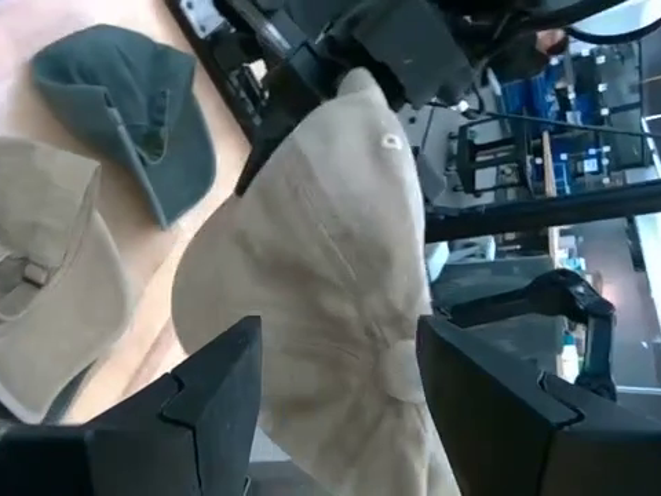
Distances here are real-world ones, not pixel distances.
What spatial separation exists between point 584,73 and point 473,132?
114.2 centimetres

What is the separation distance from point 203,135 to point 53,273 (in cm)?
26.7

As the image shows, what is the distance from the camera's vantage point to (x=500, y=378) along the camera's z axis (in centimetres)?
7.5

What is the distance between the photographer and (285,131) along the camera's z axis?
0.259m

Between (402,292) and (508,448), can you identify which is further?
(402,292)

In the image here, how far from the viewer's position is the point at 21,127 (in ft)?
1.270

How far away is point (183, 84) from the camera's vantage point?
513mm

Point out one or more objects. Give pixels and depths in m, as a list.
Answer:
- tan crown [333, 262]: 0.155 m

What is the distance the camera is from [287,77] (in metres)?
0.247

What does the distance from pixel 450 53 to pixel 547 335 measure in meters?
2.168

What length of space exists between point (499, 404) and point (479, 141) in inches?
212.18

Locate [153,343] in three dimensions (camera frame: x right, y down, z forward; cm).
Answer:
(-20.1, 10.8, 48.9)

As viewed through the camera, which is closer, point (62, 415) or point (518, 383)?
point (518, 383)

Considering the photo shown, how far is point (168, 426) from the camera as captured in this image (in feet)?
0.180

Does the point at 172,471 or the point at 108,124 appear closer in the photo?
the point at 172,471

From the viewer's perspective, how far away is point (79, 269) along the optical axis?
374 millimetres

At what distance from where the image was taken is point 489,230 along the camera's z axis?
683 millimetres

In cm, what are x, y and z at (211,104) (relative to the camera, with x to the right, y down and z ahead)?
(-17.0, -20.5, 62.3)
